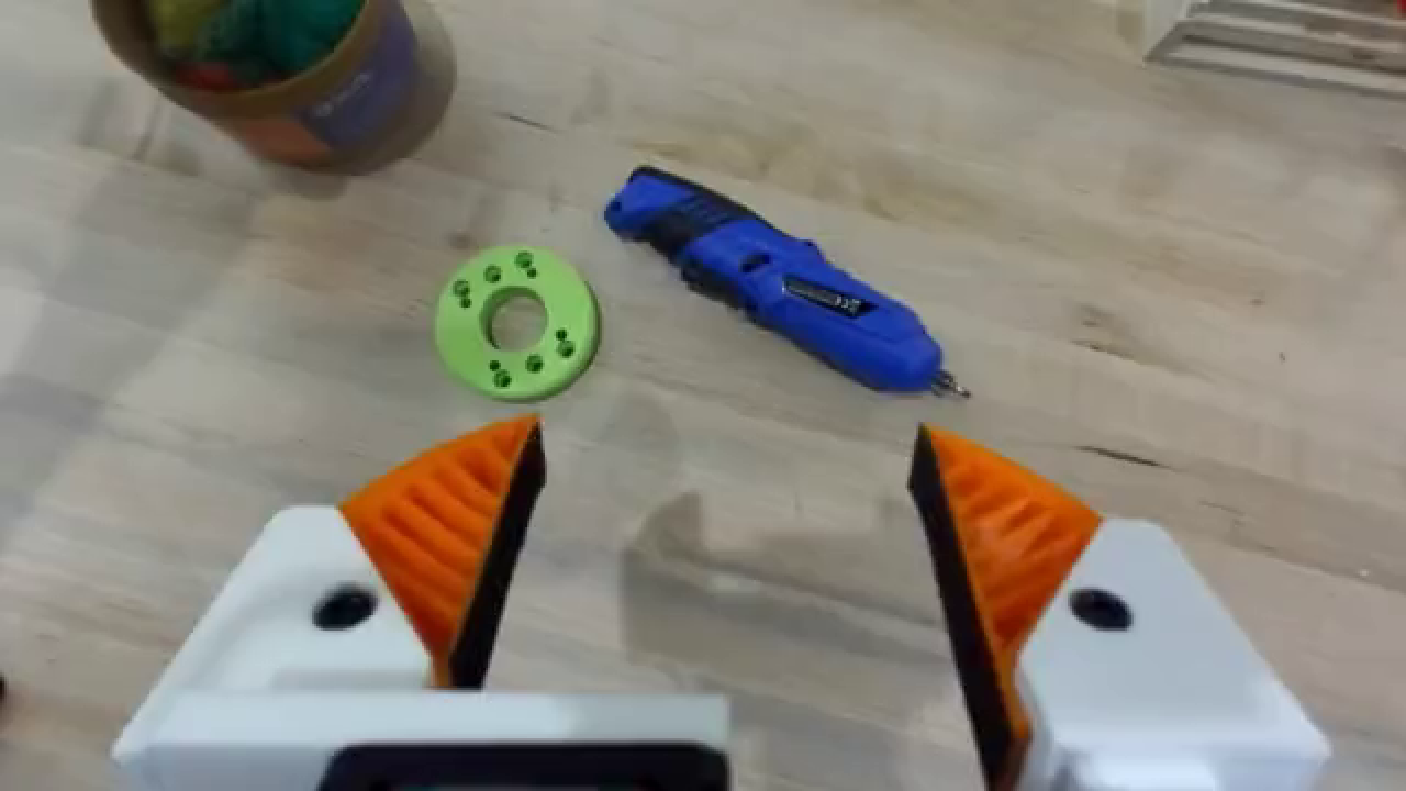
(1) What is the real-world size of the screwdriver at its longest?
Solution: That's around 18.4cm.
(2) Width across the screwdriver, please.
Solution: Just about 4.5cm.
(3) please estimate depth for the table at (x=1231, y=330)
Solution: It's 40.6cm away.
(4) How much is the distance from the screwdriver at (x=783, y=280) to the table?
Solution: Best guess: 23.4cm.
